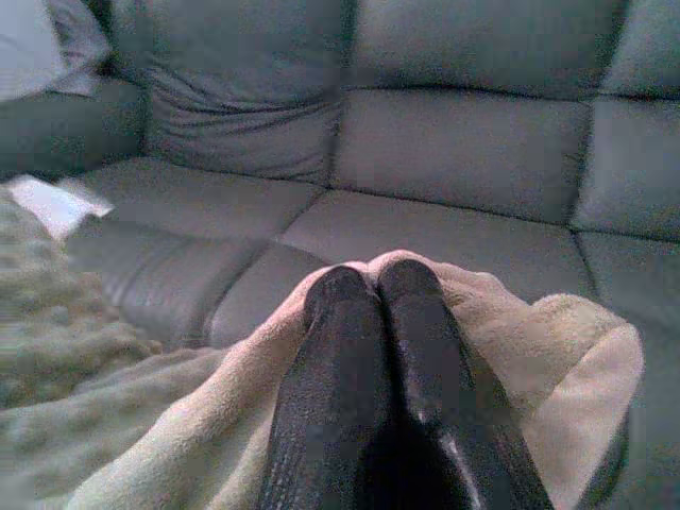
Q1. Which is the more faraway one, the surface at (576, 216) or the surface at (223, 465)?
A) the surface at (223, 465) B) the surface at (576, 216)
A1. B)

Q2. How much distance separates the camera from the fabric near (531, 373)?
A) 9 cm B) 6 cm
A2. A)

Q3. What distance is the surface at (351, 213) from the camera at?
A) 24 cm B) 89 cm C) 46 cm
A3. B)

